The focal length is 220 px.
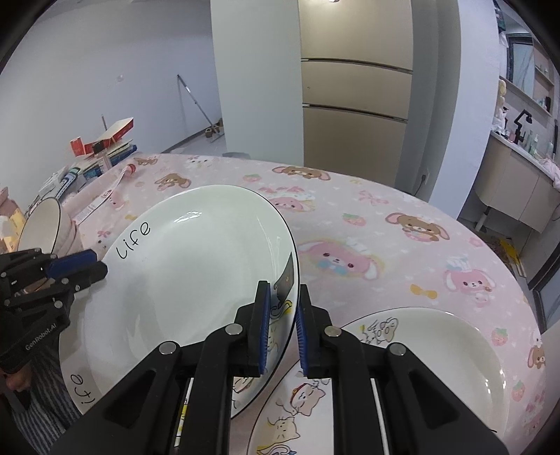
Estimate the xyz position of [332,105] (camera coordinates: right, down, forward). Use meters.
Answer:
(0.254, -0.612, 0.875)

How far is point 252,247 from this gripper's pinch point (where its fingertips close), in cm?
4.8

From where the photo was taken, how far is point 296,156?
1748 mm

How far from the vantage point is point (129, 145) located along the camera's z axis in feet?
1.617

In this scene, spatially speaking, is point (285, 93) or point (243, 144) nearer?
point (285, 93)

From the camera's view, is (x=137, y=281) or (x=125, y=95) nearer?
(x=137, y=281)

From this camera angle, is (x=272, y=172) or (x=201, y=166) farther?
(x=201, y=166)

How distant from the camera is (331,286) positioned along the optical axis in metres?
0.191

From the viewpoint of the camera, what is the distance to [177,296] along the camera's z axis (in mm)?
162

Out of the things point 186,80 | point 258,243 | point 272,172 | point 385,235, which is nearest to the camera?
point 258,243

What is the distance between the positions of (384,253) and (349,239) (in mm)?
44

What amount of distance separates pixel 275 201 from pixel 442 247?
23.5cm

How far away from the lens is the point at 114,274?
0.167 metres

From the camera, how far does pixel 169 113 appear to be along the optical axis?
2.338 metres

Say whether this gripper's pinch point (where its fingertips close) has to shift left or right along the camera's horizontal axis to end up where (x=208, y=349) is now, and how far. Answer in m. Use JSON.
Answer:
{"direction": "left", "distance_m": 0.026}

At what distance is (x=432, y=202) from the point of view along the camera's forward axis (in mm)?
1019

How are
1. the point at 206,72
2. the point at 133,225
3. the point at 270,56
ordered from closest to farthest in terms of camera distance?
the point at 133,225
the point at 270,56
the point at 206,72

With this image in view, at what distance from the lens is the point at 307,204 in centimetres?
28.6

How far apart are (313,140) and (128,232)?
3.426ft

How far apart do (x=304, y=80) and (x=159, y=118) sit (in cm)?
233.0

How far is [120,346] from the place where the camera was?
12.8cm

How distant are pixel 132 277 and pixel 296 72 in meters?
1.639

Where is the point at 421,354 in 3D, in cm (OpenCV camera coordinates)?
(11.8, 10.0, 12.8)

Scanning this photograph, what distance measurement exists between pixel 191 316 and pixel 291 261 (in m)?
0.095

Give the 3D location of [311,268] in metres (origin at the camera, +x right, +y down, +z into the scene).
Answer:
(0.032, 0.034, 0.207)

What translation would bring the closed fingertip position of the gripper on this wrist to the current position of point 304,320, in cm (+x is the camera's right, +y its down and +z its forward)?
(0.9, -0.1, -4.6)

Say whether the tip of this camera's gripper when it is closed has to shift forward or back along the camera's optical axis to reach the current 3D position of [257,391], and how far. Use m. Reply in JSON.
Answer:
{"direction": "back", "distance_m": 0.053}
